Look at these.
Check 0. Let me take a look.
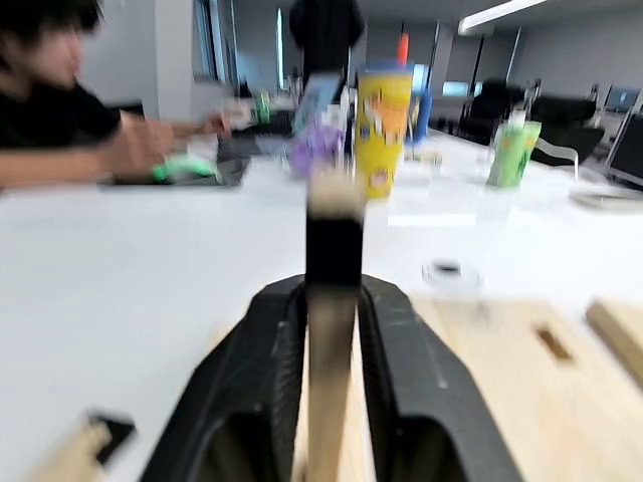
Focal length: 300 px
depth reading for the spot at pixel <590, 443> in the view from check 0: 131 mm.
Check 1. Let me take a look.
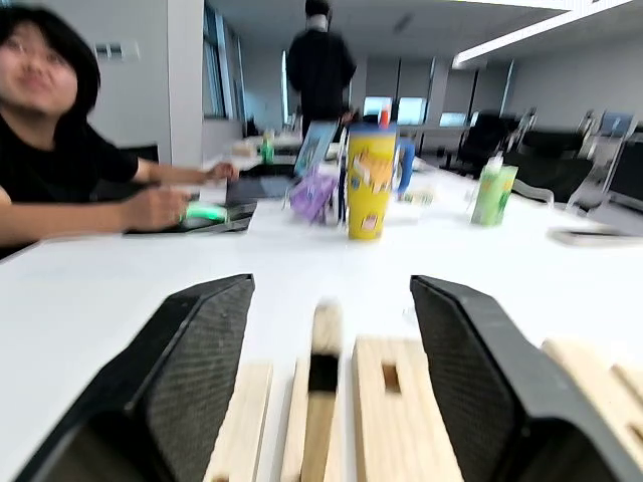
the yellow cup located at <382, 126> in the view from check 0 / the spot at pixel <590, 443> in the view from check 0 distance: 401 mm.
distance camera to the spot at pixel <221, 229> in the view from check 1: 640 mm.
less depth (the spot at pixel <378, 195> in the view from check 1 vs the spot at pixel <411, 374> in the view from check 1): The spot at pixel <411, 374> in the view from check 1.
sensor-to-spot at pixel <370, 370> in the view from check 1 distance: 247 mm.
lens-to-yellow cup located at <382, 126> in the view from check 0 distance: 425 mm.
